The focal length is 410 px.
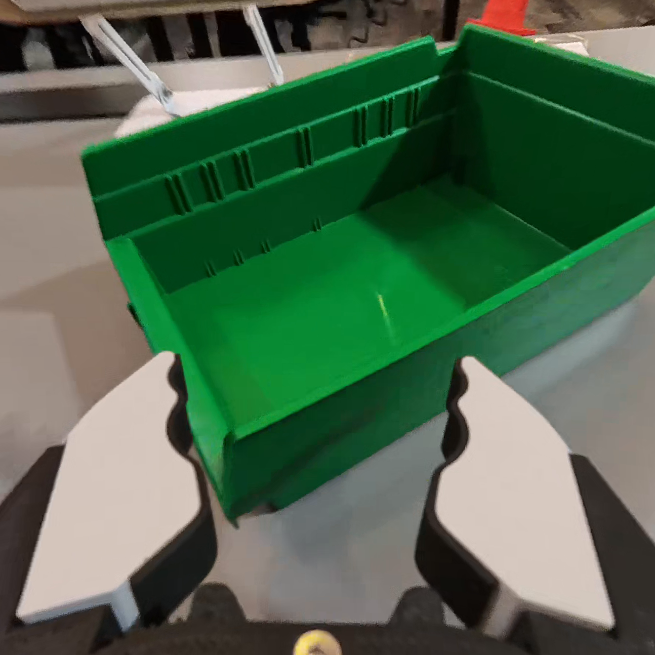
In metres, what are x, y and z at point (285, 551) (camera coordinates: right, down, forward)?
(-0.020, 0.106, 0.178)

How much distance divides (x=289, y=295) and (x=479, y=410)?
0.681 ft

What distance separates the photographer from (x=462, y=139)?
13.87 inches

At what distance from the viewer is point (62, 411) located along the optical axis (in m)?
0.240

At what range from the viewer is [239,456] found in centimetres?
12.3

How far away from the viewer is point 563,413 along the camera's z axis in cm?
21.8

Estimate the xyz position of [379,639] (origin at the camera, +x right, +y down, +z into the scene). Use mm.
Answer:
(7, 40, 47)

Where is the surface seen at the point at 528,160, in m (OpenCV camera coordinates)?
(0.141, -0.113, 0.308)

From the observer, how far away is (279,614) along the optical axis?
161 millimetres

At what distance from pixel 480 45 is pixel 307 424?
308mm

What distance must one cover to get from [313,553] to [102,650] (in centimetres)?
14.9

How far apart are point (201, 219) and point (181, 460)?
0.760 ft

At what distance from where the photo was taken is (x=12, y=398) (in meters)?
0.248

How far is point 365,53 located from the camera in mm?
601

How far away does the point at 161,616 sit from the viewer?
63 millimetres

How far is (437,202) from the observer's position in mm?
354

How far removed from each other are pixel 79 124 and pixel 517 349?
569 mm
